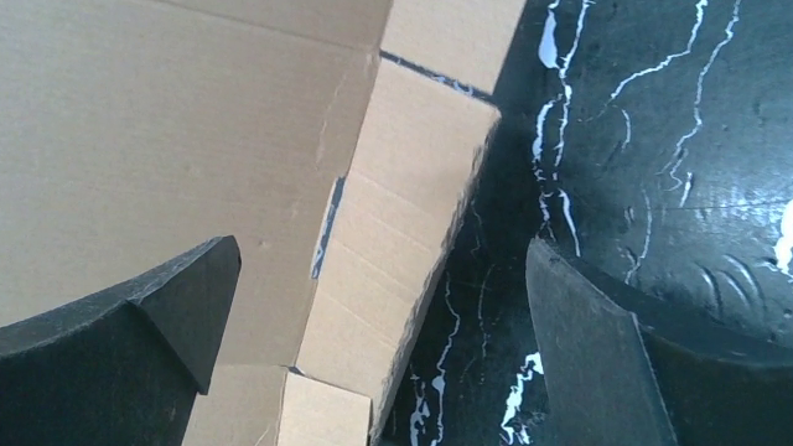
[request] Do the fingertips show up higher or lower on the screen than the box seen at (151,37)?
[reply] Lower
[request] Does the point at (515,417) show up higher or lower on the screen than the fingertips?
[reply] Lower
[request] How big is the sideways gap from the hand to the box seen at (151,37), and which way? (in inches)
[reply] Left: 3.6 inches
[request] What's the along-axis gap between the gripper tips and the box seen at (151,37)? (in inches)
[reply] 3.8 inches
